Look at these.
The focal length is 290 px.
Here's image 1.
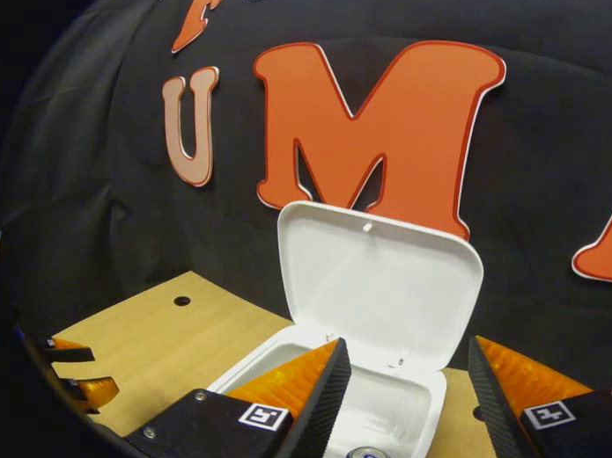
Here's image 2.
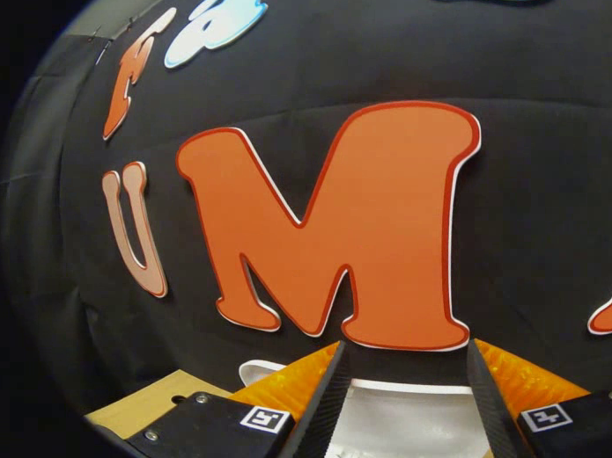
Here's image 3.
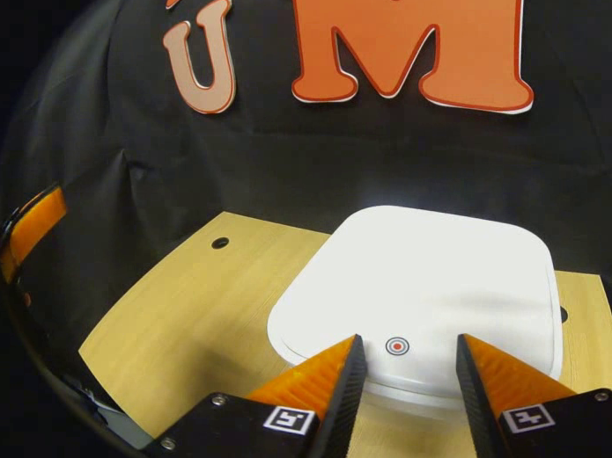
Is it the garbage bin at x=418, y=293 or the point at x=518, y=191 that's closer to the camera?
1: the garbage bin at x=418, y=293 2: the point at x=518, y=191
1
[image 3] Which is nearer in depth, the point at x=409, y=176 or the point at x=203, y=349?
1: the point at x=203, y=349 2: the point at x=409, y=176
2
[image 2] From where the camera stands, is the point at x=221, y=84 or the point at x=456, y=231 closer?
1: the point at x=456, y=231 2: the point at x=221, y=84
1
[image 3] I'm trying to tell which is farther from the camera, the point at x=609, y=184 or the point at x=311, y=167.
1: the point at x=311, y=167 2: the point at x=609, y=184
1
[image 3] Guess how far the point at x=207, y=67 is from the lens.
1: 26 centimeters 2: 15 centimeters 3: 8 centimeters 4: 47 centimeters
4
